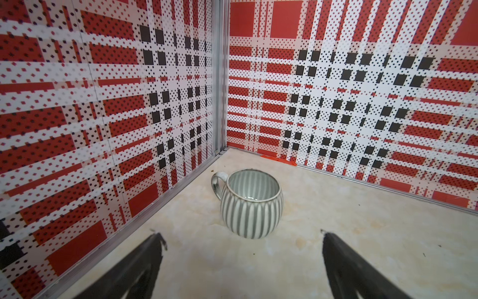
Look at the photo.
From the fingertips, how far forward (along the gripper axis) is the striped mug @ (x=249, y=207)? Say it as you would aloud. eleven centimetres
